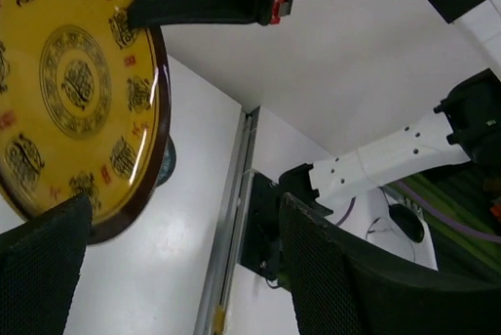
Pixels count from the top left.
forward reach from the fingertips to the plate at (61, 75): 6.2 centimetres
the plate at (61, 75) side relative to gripper (left/right): Left
